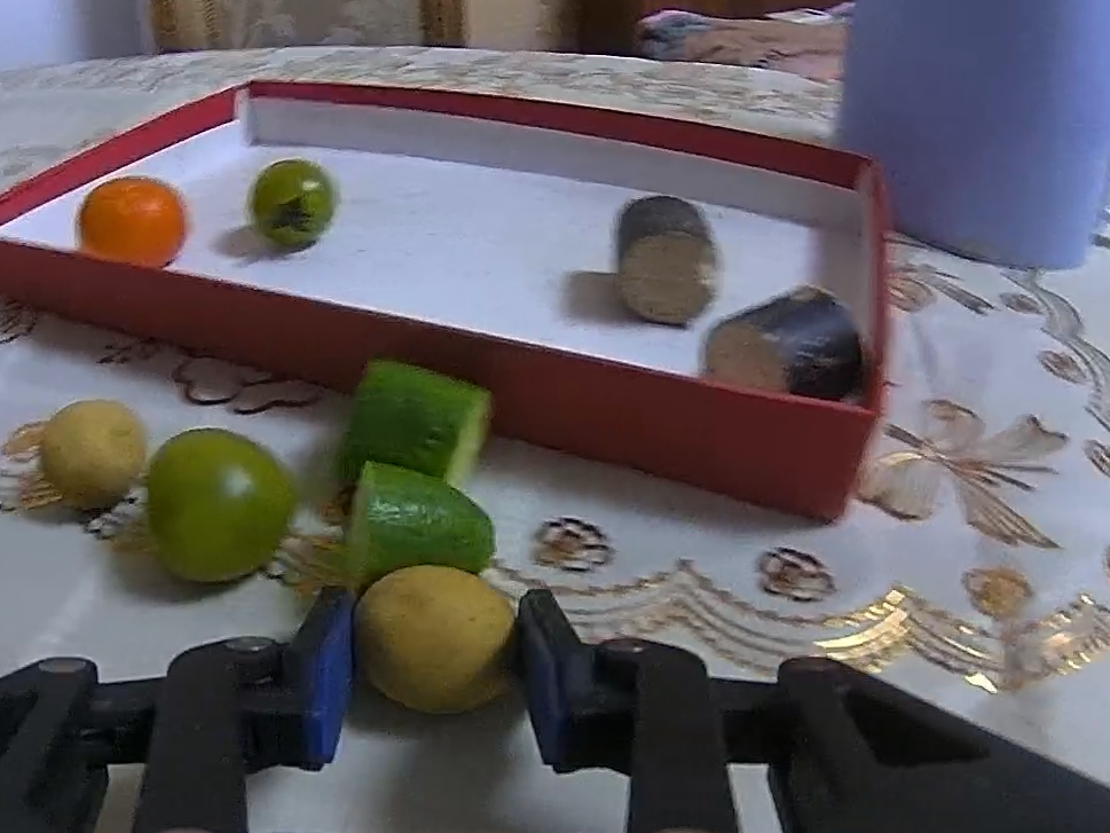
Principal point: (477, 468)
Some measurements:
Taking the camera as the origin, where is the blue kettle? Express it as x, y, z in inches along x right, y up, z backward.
(9.3, 6.5, -10.8)
